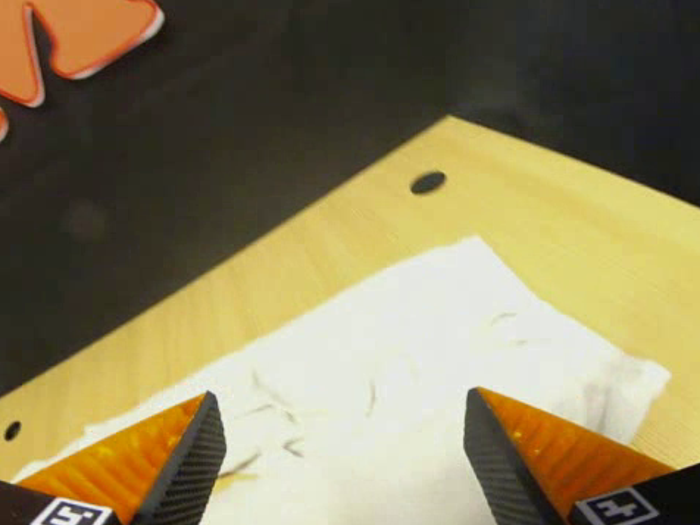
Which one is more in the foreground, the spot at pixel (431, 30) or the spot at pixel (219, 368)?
The spot at pixel (219, 368).
